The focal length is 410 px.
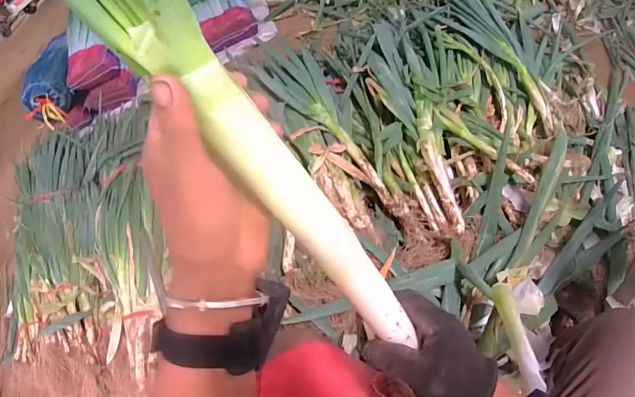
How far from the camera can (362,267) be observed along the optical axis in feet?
0.906

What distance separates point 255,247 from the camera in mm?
245

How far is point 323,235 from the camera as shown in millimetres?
256

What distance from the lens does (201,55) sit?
19.2 cm

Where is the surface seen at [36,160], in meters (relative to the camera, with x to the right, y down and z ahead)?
(-1.041, -0.180, 1.269)

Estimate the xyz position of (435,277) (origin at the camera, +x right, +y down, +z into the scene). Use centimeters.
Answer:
(24.0, 15.2, 78.9)

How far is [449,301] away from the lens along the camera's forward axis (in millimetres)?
753

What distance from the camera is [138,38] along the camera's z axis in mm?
184

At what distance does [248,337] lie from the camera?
0.792ft

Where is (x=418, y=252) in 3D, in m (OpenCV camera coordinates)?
(0.231, 0.118, 0.901)

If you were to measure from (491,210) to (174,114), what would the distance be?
0.873 metres

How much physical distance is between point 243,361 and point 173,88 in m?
0.170

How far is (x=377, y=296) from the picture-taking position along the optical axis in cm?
28.5

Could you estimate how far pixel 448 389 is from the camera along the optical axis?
276mm

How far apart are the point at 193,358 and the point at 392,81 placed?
995 mm

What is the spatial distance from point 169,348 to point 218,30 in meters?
1.810
